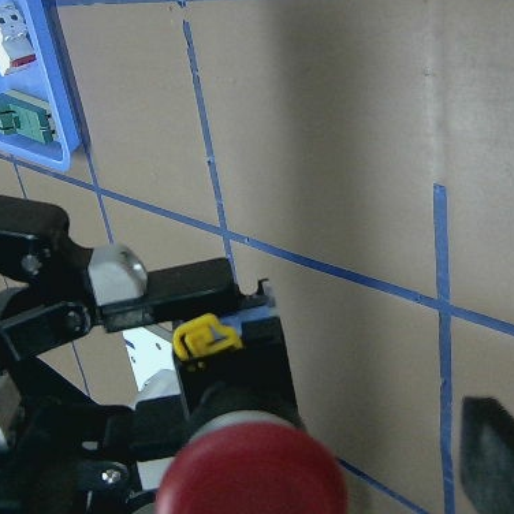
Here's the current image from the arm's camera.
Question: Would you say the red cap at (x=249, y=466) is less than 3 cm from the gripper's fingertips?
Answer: Yes.

